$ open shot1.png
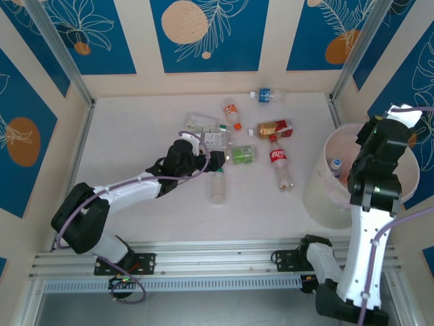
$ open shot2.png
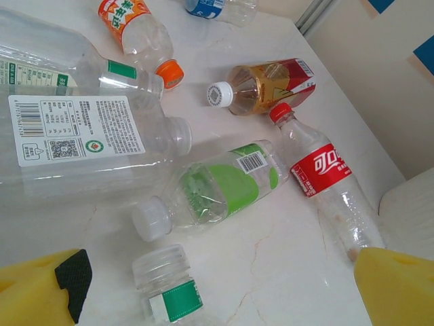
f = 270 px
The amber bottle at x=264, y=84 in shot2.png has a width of 6.4 cm.
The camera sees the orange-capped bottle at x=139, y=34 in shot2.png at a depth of 29.3 cm.
